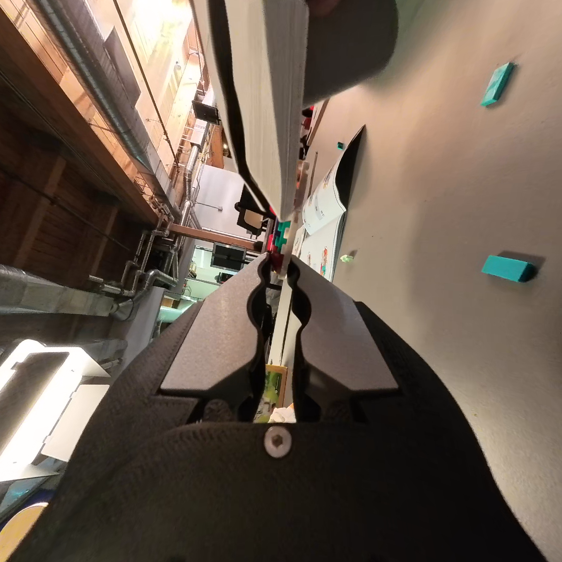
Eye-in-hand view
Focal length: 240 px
What depth would a depth sensor at the camera report for the spot at (490,99)? [cm] Reply in plain English. -> The distance from the camera to the spot at (490,99) is 12 centimetres.
What depth does the camera see the spot at (133,129) at? [cm] Reply in plain English. -> The distance between the lens and the spot at (133,129) is 304 centimetres.
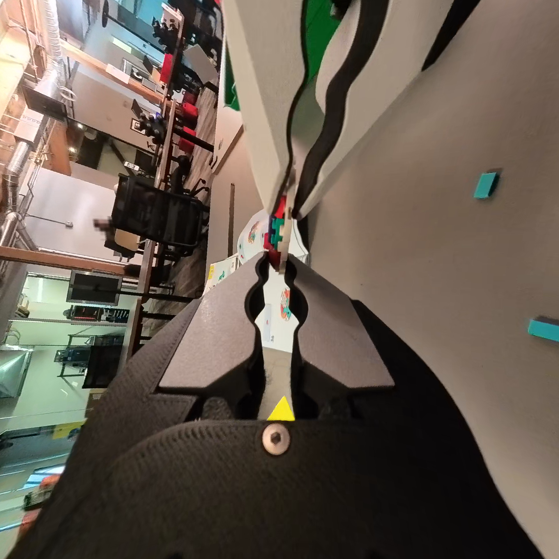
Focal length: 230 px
What depth would a depth sensor at the camera report for the spot at (422,269)? [cm] Reply in plain English. -> The distance from the camera to the spot at (422,269) is 19 centimetres.
What depth does the camera see the spot at (201,123) at? [cm] Reply in plain English. -> The distance between the lens and the spot at (201,123) is 493 centimetres.
